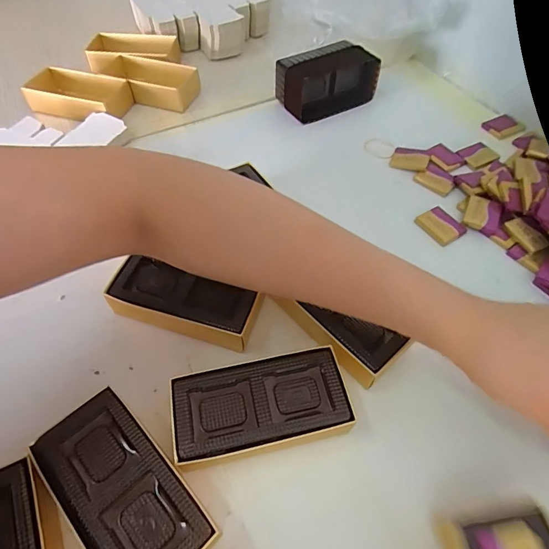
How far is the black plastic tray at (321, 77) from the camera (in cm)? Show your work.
Edges: (275, 97), (380, 65)
Physical size ≈ 13.7 cm
Size in pixels = sqrt((380 - 275)^2 + (97 - 65)^2) = 110 px
Focal length ≈ 390 px
Distance from the camera = focal length * physical size / size in pixels = 390 * 13.7 / 110 = 48.6 cm
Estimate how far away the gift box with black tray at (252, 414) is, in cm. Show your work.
Edges: (172, 424), (345, 386)
Physical size ≈ 12.0 cm
Size in pixels = sqrt((345 - 172)^2 + (424 - 386)^2) = 177 px
Distance from the camera = focal length * physical size / size in pixels = 390 * 12.0 / 177 = 26.4 cm
